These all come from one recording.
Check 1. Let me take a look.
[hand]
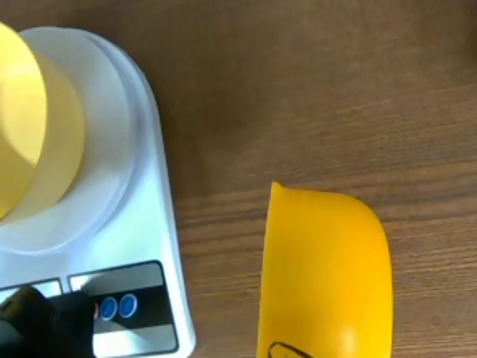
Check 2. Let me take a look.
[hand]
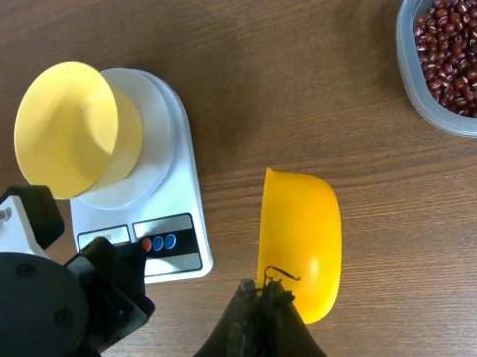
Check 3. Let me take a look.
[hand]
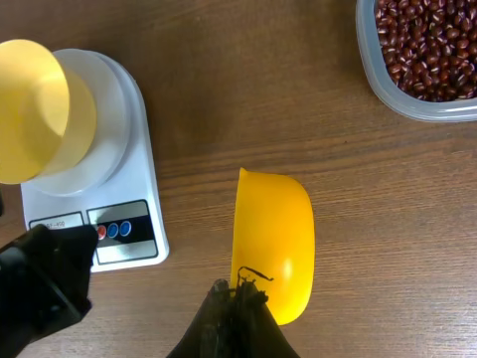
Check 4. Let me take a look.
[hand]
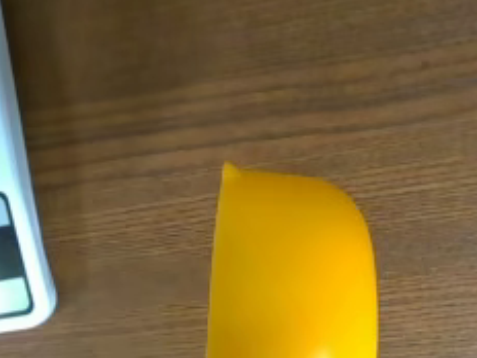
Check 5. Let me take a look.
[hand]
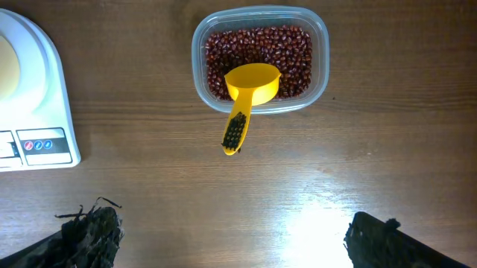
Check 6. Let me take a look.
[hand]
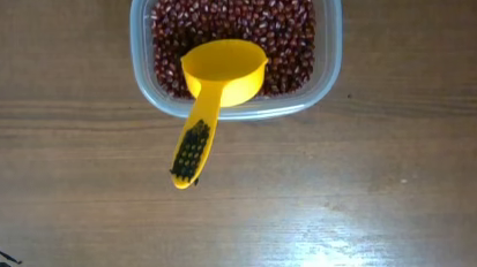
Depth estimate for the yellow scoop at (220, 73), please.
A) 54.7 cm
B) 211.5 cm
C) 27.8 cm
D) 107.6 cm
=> C
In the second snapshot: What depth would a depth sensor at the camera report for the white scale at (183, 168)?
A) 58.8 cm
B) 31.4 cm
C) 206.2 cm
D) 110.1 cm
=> B
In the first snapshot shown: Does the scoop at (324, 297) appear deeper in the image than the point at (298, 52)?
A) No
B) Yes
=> A
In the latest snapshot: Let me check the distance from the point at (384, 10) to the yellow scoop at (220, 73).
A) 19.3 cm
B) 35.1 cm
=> A
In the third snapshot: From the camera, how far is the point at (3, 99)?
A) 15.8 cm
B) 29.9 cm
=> B
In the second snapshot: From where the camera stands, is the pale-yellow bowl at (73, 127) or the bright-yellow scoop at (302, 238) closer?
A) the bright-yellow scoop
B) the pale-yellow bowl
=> A
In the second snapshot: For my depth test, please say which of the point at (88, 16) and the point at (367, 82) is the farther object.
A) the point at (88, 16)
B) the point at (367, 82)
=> A
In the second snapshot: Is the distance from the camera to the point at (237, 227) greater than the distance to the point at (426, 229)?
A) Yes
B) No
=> A
